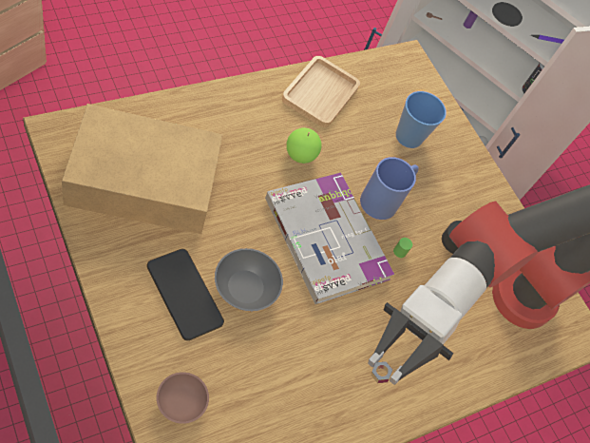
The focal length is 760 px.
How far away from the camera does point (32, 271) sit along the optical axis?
209.9 cm

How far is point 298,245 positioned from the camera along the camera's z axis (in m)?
1.333

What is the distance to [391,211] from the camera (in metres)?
1.410

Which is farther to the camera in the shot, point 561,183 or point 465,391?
point 561,183

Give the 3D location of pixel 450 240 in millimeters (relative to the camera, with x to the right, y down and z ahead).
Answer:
(288, 36, 1407)

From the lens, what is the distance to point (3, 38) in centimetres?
221.2

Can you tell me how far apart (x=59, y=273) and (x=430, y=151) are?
1133 millimetres

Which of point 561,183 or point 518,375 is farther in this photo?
point 561,183

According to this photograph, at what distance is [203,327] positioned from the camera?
1.232 m

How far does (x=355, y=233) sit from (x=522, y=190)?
1.351m

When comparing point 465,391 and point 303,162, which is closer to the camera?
point 465,391

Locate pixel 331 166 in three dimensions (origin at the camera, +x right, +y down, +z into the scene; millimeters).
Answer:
(70, -105, 1467)

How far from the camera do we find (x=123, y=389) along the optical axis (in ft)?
3.805

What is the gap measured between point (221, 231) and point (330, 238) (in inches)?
7.61

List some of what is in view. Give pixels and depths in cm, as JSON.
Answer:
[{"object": "tray", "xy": [320, 91], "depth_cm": 155.4}, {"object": "bowl", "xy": [248, 279], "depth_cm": 129.9}, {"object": "cup", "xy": [422, 111], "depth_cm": 152.9}, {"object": "mug", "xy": [384, 197], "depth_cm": 136.9}]

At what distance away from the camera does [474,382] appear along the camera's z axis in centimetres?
130.2

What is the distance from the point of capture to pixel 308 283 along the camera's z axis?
1.312 m

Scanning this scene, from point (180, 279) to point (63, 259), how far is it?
3.247 ft
